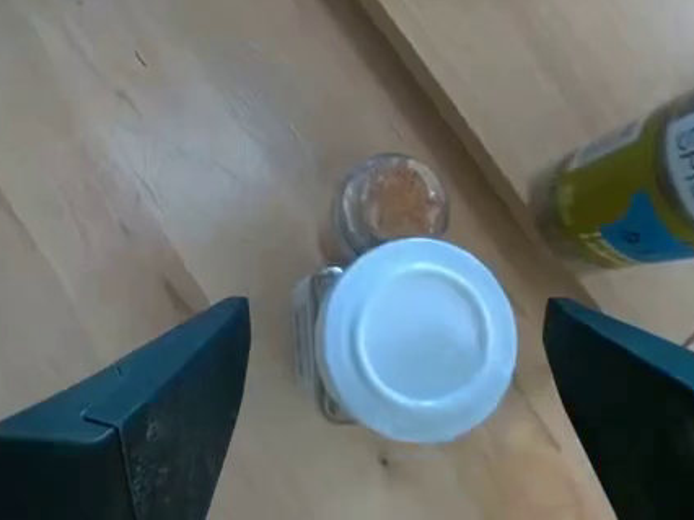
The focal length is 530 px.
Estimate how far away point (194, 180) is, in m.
0.219
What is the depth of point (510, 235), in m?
0.241
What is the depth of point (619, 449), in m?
0.081
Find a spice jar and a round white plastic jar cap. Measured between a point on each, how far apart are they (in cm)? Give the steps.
Spice jar: at (390, 207), depth ≈ 16.8 cm
Round white plastic jar cap: at (417, 333), depth ≈ 11.4 cm
Difference in the image plane ≈ 2.9 cm
Depth difference = 16.8 - 11.4 = 5.4 cm
Straight-line distance = √(difference in the image plane² + depth difference²) = √(2.9² + 5.4²) = 6.1 cm
